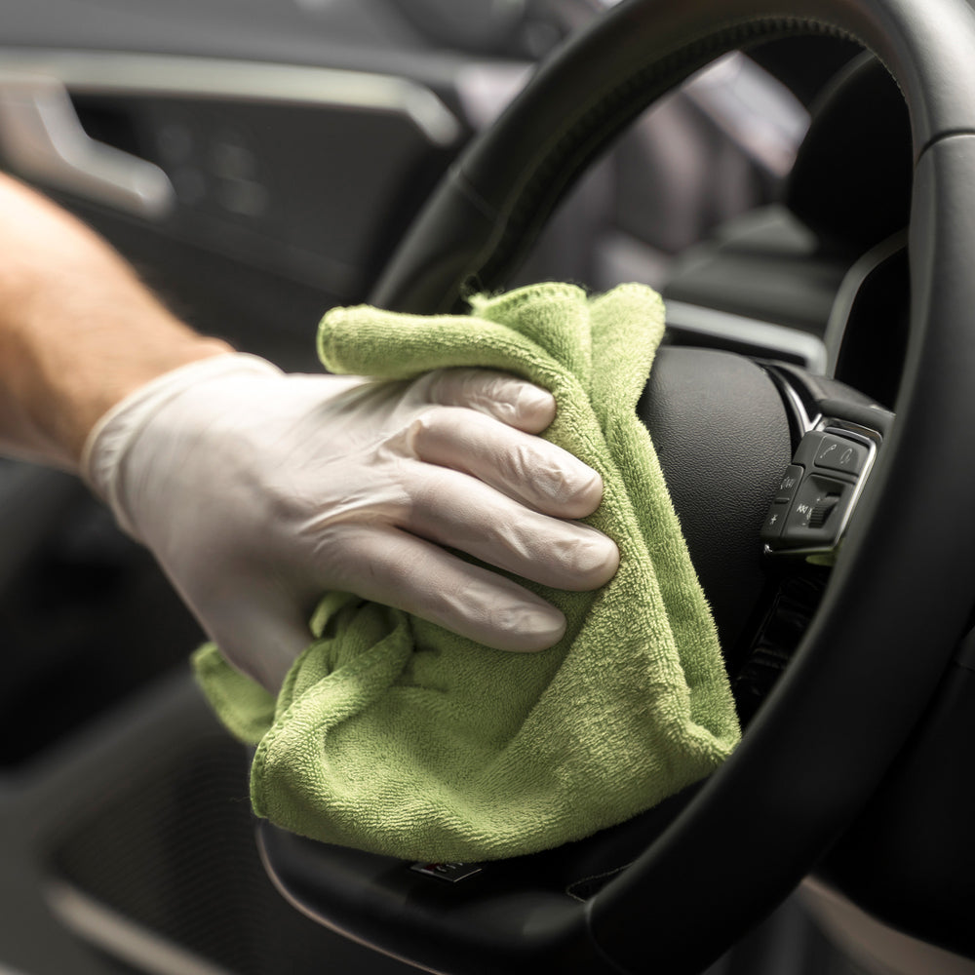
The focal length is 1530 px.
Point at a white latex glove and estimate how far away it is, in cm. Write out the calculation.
Pixel: (348, 499)
Edge pixels: (83, 468), (613, 546)
Size in the image = √((613 − 83)² + (546 − 468)²) = 536 px
True size ≈ 19.8 cm
Distance from the camera = focal length × true size / size in the image = 1530 × 19.8 / 536 = 56.5 cm
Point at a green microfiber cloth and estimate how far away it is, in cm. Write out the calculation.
Pixel: (464, 701)
Edge pixels: (421, 857), (628, 288)
Size in the image = √((628 − 421)² + (857 − 288)²) = 605 px
True size ≈ 19.4 cm
Distance from the camera = focal length × true size / size in the image = 1530 × 19.4 / 605 = 49.1 cm
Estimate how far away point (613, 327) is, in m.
0.517
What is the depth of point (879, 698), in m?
0.403
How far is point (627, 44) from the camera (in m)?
0.552
